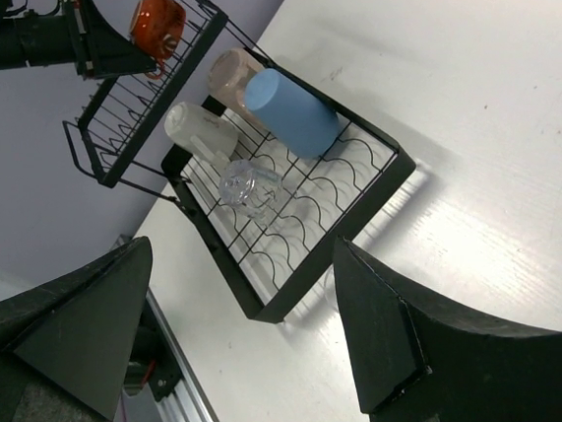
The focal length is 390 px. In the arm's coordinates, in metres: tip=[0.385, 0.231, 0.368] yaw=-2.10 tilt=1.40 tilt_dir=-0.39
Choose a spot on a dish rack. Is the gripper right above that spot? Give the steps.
Dish rack: pixel (272, 264)
Where the gripper would land: (474, 336)
Offset right in the image ≈ -0.251 m
Offset up in the image ≈ 0.123 m
Image right, in the arm's axes = (cos(yaw), sin(yaw)) = (cos(-2.10), sin(-2.10)) = (-0.505, -0.863)
Image up, in the arm's axes = (-sin(yaw), cos(yaw)) = (0.863, -0.505)
Move = offset right × image right + offset up × image up = -0.251 × (-0.505, -0.863) + 0.123 × (0.863, -0.505) = (0.233, 0.154) m
New position = tip + move = (0.385, 0.231) + (0.233, 0.154) = (0.618, 0.385) m
Distance to move = √(0.233² + 0.154²) = 0.279 m
Lined up (within 0.02 m)? 0.279 ≥ 0.02, so no
